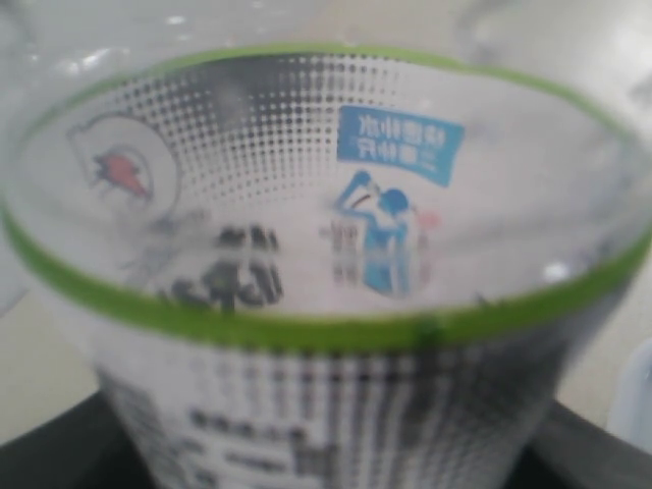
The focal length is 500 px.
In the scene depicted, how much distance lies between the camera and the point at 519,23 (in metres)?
0.387

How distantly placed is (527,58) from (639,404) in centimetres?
25.8

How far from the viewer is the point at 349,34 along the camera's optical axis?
46.8 centimetres

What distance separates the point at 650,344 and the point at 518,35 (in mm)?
279

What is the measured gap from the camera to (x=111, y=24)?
1.111 feet

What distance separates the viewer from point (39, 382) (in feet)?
0.775

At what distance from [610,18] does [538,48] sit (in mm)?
55

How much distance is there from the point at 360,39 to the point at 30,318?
0.340m

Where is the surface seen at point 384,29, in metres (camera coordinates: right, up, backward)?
(0.054, 0.174, -0.454)

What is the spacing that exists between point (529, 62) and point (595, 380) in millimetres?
241

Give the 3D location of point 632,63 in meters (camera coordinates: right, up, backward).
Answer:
(0.187, 0.096, -0.307)

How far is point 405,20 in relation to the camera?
454 millimetres

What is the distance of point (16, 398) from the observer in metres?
0.232

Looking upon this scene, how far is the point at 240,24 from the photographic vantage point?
0.441 meters

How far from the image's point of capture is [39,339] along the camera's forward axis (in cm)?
26.0

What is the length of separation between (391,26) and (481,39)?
0.319 ft

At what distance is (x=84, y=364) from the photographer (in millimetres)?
238

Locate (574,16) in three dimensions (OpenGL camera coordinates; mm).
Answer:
(183, 150, -371)
